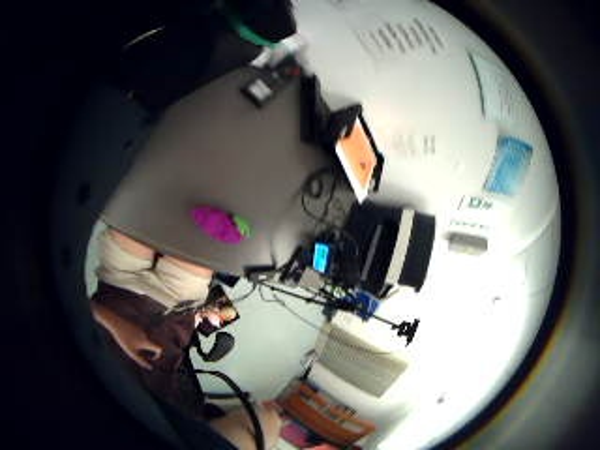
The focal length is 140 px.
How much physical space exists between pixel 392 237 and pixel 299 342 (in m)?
2.130

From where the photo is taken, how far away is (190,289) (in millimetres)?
327

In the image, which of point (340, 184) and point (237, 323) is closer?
point (340, 184)

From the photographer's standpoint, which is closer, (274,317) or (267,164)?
(267,164)

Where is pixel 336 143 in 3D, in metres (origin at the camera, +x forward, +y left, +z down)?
(0.439, -0.108, -0.249)

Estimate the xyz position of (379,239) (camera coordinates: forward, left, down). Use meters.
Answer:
(0.995, -0.572, 0.169)

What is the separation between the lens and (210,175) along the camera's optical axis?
28.5 centimetres

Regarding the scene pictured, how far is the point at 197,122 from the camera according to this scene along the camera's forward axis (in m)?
0.235

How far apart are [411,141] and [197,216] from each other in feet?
2.725

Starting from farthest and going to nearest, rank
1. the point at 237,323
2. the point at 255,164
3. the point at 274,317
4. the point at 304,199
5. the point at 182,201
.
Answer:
1. the point at 274,317
2. the point at 237,323
3. the point at 304,199
4. the point at 255,164
5. the point at 182,201

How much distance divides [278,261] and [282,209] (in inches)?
7.01

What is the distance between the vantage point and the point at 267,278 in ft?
1.347

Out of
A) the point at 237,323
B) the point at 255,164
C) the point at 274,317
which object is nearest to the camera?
the point at 255,164

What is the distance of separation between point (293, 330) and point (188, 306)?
6.124 feet

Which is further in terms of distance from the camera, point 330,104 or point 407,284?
point 407,284

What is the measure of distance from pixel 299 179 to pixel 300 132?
0.172m

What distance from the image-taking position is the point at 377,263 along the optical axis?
0.953 metres

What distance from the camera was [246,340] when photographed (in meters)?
1.165

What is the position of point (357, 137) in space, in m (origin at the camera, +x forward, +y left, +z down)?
(0.523, -0.220, -0.332)

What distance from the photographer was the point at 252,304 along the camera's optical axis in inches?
48.41

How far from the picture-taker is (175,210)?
23.7 centimetres

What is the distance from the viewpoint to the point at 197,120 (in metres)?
0.234

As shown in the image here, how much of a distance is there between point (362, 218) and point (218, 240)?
0.973 meters
